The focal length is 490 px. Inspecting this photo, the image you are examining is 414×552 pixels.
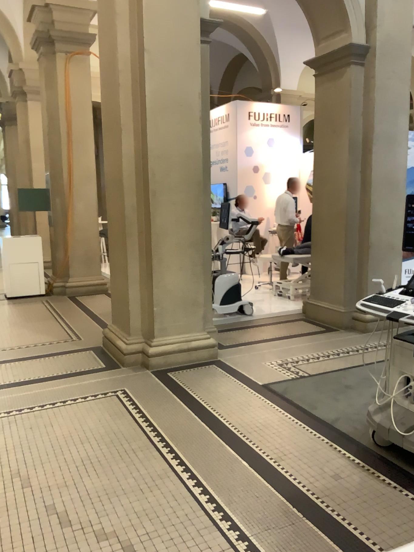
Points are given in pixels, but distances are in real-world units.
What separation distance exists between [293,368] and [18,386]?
2.39m

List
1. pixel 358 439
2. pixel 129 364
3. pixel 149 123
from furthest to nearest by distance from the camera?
pixel 129 364 > pixel 149 123 > pixel 358 439

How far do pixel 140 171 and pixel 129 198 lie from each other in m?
0.29

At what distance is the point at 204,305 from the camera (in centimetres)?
477

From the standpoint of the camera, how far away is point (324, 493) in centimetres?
254

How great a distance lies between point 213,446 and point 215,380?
3.67 feet

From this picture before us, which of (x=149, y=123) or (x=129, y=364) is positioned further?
(x=129, y=364)

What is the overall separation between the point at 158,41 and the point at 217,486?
11.8 feet

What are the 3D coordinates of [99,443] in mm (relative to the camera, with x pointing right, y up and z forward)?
(-690, -1079, 3123)

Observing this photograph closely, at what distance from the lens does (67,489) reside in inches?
104

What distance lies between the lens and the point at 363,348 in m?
4.93

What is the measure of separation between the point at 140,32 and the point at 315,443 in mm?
3567

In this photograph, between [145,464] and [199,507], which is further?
[145,464]

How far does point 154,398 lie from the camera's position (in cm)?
381

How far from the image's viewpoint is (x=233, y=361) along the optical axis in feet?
15.1

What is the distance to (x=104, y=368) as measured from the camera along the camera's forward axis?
14.7 feet

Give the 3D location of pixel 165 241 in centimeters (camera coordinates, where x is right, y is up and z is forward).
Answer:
(-38, 32, 450)

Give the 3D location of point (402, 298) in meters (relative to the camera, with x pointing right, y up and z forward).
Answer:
(1.11, -0.13, 2.76)

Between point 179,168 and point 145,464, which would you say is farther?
point 179,168

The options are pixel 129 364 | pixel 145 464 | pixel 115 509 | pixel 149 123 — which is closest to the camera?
pixel 115 509

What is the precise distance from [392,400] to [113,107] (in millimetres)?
3482

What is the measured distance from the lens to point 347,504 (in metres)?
2.44

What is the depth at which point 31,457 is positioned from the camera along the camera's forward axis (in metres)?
2.97
